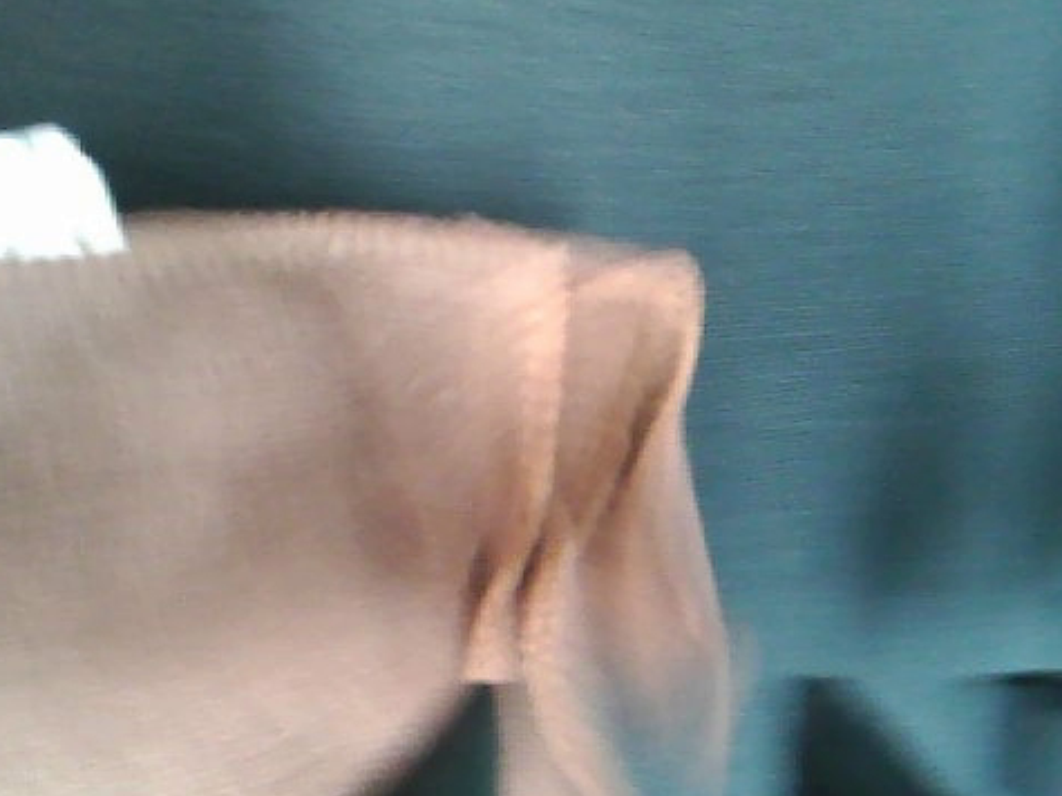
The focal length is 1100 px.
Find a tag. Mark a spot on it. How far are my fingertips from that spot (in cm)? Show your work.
Where the fingertips would meet: at (646, 759), depth ≈ 12.1 cm
Tag: at (21, 195), depth ≈ 14.8 cm
Ahead = object depth − fingertip depth = 14.8 − 12.1 = 2.7 cm
Right of the fingertips ≈ -8.3 cm
Down from the fingertips ≈ -6.8 cm
Distance = √(ahead² + right² + down²) = √(2.7² + (-8.3)² + (-6.8)²) = 11.1 cm
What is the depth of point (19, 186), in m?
0.148
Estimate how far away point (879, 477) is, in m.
0.267
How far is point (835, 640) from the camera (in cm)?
26.3
